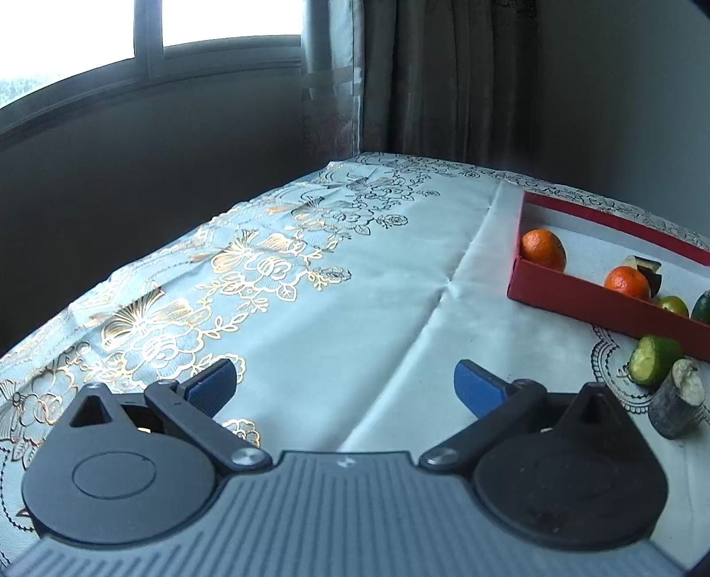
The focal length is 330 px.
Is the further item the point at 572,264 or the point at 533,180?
the point at 533,180

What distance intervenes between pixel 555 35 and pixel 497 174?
914 mm

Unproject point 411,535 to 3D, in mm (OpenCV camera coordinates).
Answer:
(10, 40, 40)

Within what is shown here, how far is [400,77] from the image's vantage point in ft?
2.037

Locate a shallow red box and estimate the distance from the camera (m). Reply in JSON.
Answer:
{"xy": [590, 306], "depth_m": 0.190}

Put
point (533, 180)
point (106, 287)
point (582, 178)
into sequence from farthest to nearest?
point (582, 178)
point (533, 180)
point (106, 287)

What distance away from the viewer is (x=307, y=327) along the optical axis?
0.211m

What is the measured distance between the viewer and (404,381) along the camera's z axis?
6.78 inches

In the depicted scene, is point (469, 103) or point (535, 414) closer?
point (535, 414)

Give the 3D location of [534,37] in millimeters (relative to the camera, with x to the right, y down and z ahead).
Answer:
(709, -924, 835)

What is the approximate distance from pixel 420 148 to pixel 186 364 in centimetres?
70.9

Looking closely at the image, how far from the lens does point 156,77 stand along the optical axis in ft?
1.731

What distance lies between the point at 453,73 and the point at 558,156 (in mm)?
622

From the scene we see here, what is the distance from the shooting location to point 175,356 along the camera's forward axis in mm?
185

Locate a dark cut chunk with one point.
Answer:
(677,404)

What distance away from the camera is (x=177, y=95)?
57.2 centimetres

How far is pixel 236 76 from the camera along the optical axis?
61.8 centimetres

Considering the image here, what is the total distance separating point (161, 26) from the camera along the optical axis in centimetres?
47.2

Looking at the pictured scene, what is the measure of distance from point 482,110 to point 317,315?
0.878 meters
